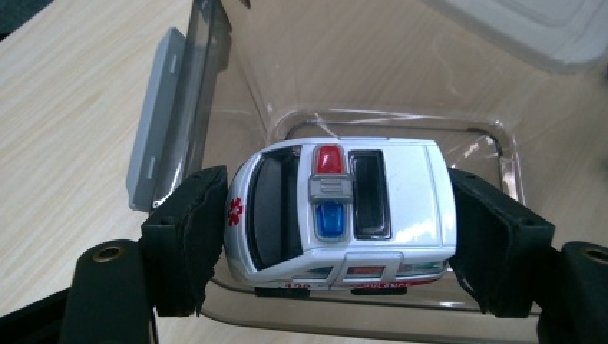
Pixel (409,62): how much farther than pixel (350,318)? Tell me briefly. Just about 6.2cm.
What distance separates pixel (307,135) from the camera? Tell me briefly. Depth: 25.5cm.
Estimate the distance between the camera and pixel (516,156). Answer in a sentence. Pixel (516,156) sits about 24.7cm away.
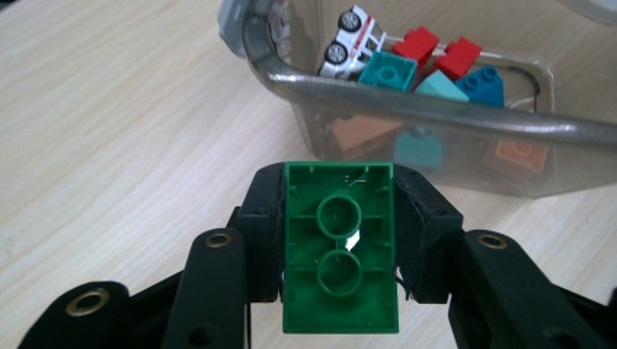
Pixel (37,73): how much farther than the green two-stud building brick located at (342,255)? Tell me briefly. Just about 20.0cm.
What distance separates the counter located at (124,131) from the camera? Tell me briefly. Depth: 26.6cm.
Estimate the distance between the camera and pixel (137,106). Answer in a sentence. Pixel (137,106) sits about 27.3cm away.
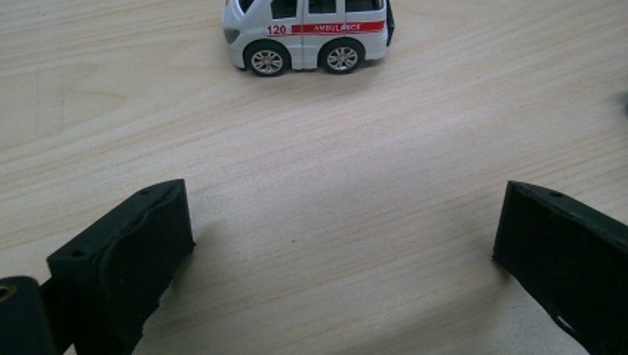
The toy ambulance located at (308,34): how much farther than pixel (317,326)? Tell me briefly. Just about 2.4cm.
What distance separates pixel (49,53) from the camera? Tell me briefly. Depth: 13.4cm.
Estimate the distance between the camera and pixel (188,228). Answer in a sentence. Pixel (188,228) sits about 8.8cm away.
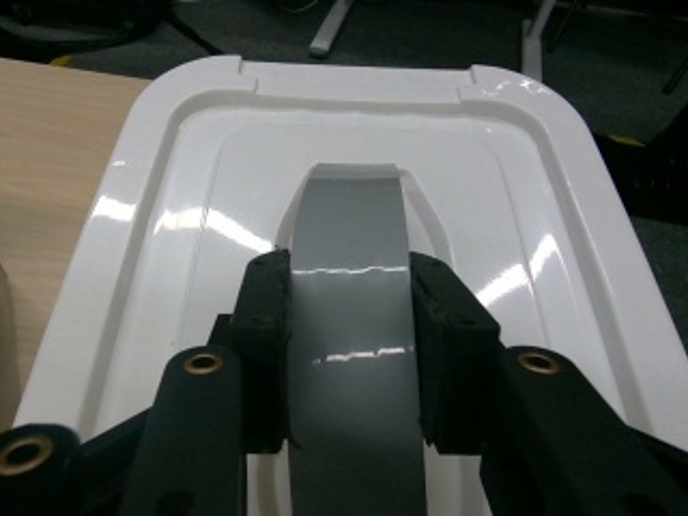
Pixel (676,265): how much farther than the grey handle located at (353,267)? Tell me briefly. Just about 114.1cm.
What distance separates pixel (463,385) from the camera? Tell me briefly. Depth: 8.1cm.
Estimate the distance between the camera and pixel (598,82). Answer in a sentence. Pixel (598,82) sits about 168.0cm away.
